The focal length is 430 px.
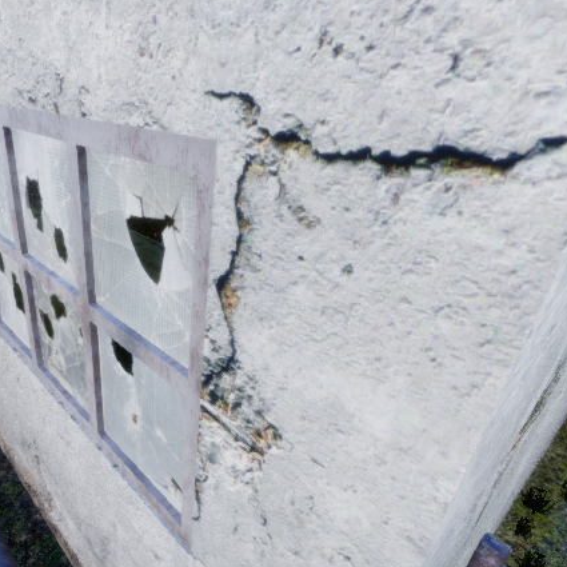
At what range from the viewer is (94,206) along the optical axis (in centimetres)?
274

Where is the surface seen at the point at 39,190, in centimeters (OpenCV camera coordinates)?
(-996, -375, 1679)

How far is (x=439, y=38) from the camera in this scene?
3.81 ft

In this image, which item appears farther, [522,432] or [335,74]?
[522,432]

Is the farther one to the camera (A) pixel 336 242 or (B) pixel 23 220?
(B) pixel 23 220

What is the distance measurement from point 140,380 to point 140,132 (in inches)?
177

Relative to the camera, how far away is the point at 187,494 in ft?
8.14

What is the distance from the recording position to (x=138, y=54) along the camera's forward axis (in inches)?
76.3

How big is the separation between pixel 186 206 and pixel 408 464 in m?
10.2

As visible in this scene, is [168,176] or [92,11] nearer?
[92,11]

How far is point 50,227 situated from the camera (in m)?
7.66

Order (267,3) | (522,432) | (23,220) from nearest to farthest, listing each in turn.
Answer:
(267,3), (522,432), (23,220)

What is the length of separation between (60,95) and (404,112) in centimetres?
213

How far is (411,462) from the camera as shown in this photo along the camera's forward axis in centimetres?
139

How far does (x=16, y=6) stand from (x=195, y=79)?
5.91 feet

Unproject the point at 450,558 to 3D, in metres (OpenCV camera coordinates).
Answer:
(0.87, 1.45, 2.20)

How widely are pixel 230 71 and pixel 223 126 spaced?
0.58ft

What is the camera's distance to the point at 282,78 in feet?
4.82

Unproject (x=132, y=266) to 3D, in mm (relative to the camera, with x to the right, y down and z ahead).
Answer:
(-2310, -245, 6321)

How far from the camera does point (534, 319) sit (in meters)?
1.11

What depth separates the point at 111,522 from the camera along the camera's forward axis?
343 cm

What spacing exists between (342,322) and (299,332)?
0.20 metres

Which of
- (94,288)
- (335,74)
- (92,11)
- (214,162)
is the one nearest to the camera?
(335,74)
